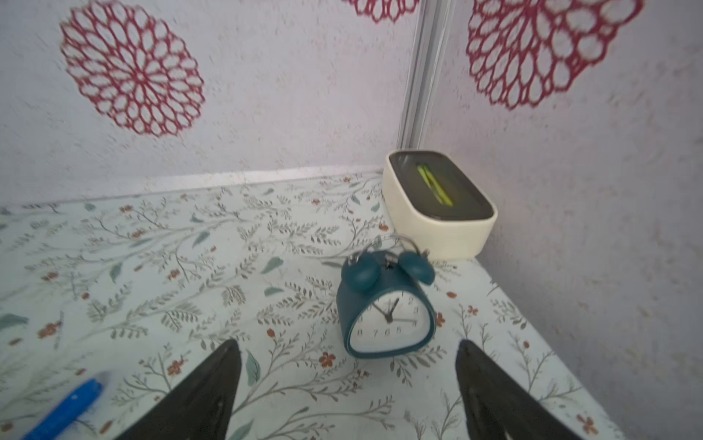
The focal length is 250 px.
est. distance point (393,125) to the teal clock at (385,312) - 16.1 inches
point (576,241) → point (566,73) length - 6.5 inches
more distant of point (393,125) / point (576,241) - point (393,125)
sensor-to-teal clock at (385,312) distance - 8.9 inches
point (614,40) distance to camera - 8.5 inches
